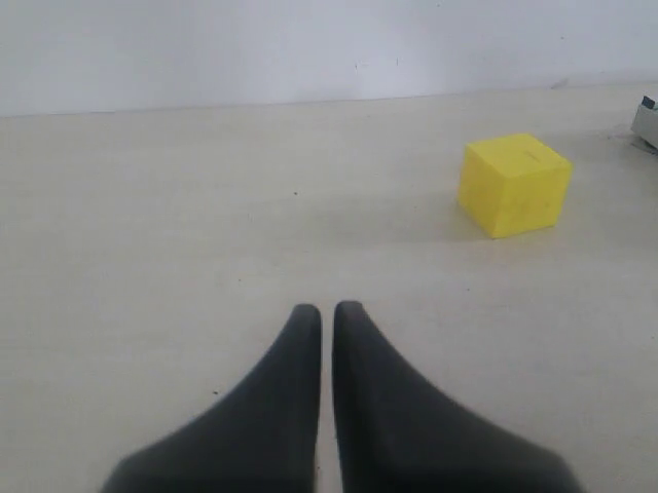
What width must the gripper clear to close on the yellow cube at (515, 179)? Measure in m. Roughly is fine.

Around 0.09 m across.

